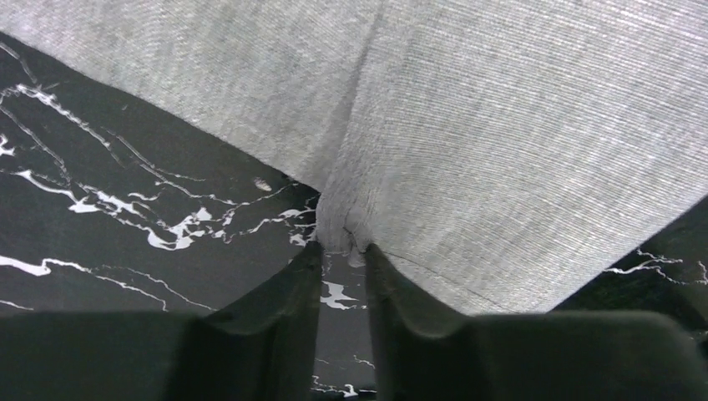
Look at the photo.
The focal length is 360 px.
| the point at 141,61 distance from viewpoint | 10.0 centimetres. |
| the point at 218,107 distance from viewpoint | 11.0 centimetres. |
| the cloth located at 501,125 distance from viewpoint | 11.4 centimetres. |
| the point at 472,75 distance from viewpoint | 10.5 centimetres. |
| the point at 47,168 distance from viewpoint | 12.1 centimetres. |
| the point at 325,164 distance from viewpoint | 12.3 centimetres. |
